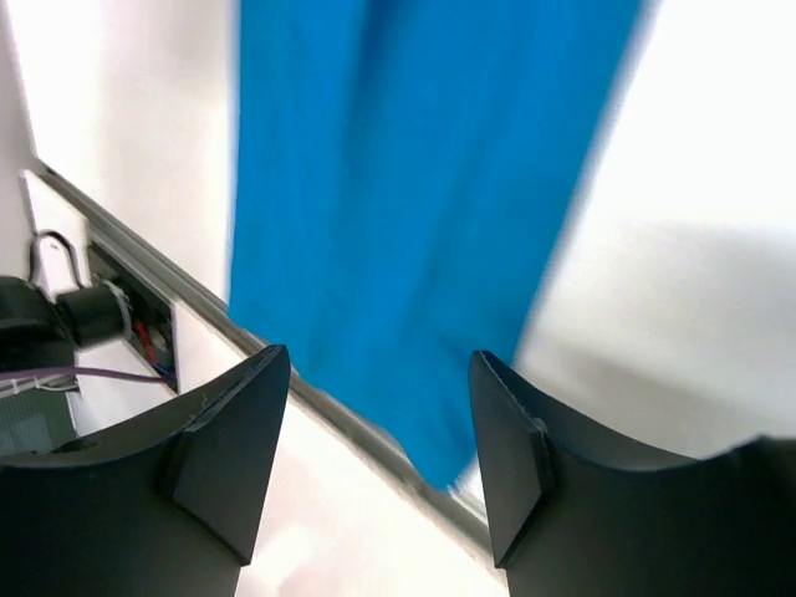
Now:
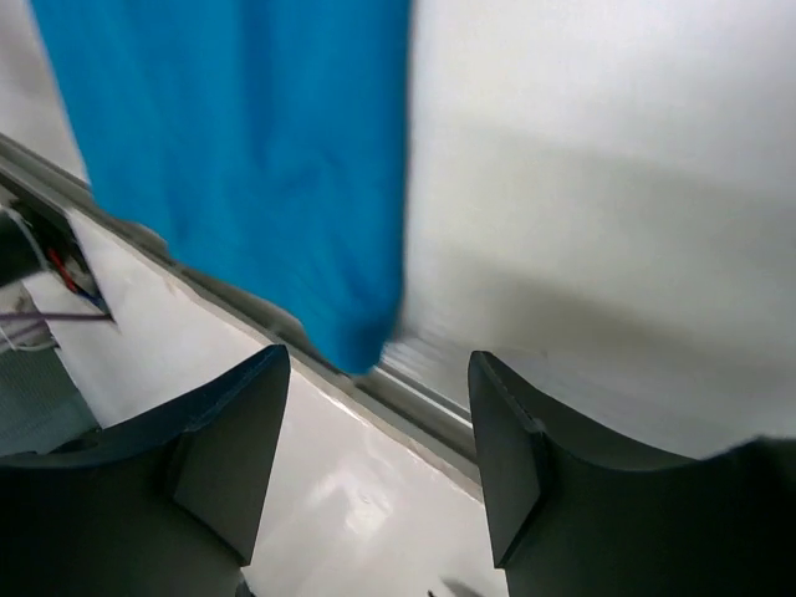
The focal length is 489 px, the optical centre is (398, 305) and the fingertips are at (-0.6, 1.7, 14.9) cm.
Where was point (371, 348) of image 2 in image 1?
[451, 471]
